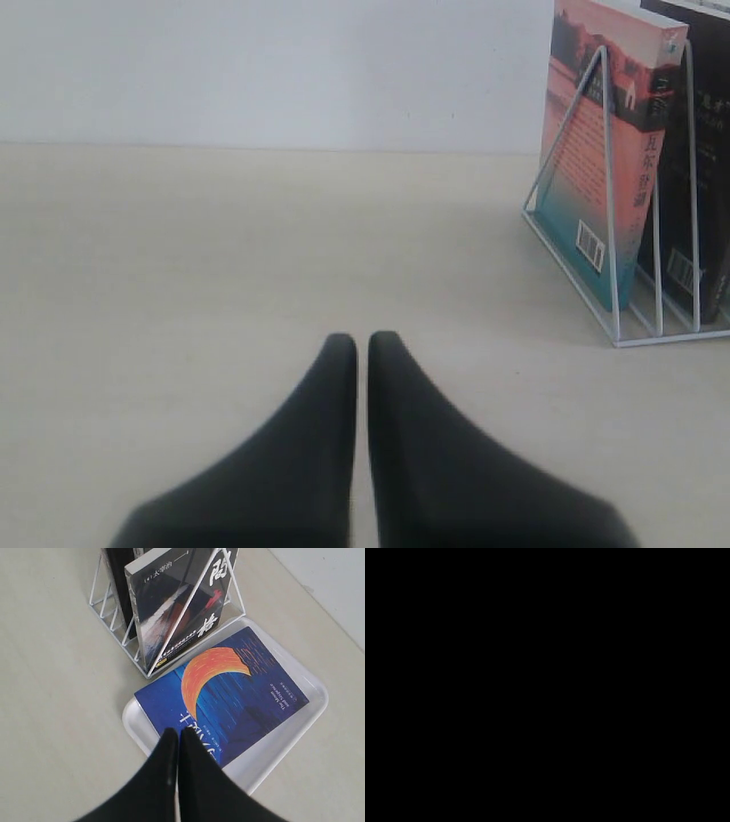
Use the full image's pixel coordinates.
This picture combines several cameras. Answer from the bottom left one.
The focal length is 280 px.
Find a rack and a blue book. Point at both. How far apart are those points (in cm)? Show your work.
Rack: at (157, 658), depth ≈ 37.2 cm
Blue book: at (224, 694), depth ≈ 39.8 cm
Difference across the image ≈ 10.6 cm
Depth difference = 39.8 - 37.2 = 2.6 cm
Distance = √(difference across the image² + depth difference²) = √(10.6² + 2.6²) = 10.9 cm
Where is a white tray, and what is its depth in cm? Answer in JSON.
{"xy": [299, 722], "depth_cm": 40.6}
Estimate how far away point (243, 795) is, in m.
0.071
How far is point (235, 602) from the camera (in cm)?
47.4
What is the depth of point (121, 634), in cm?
43.6
